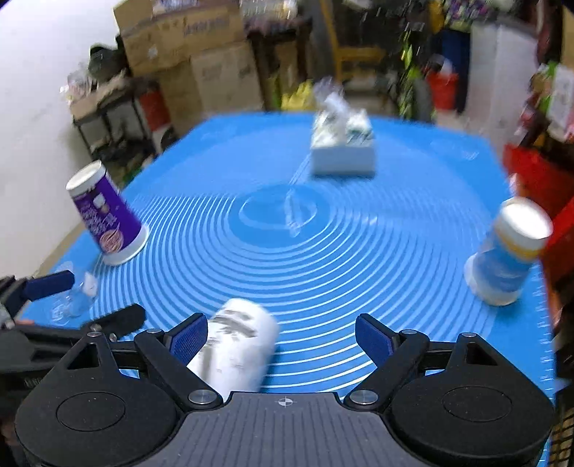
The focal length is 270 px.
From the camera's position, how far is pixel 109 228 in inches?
11.34

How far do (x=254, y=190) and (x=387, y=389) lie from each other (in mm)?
351

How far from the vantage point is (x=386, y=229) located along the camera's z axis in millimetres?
296

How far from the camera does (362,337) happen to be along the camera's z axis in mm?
117

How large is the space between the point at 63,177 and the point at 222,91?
0.885m

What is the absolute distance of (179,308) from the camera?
0.258 m

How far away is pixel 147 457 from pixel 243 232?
0.297 metres

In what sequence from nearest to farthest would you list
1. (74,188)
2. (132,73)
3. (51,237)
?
(74,188) < (132,73) < (51,237)

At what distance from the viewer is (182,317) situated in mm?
249

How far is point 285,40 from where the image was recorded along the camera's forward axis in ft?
4.428

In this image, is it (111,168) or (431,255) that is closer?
(431,255)

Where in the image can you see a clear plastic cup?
[79, 294]

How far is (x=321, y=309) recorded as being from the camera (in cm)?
23.6

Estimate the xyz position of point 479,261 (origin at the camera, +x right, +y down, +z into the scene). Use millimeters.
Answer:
(183, 23, 214)

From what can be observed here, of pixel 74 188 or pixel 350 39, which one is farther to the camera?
pixel 350 39

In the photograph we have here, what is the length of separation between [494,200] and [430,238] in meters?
0.150

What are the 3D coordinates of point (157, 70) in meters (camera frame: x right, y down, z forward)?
(-0.478, -0.621, 0.809)

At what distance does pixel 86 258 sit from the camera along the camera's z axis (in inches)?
13.49
